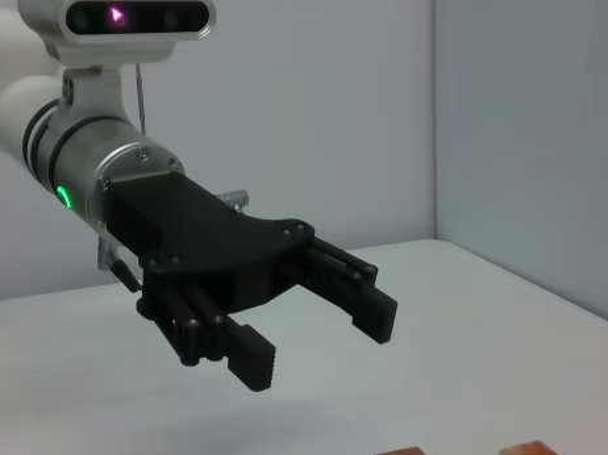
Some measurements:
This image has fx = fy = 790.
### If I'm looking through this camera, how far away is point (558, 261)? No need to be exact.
Roughly 76 centimeters.

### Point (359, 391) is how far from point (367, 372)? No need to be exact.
Best guess: 3 centimeters.

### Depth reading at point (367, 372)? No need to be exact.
I'd estimate 61 centimeters.

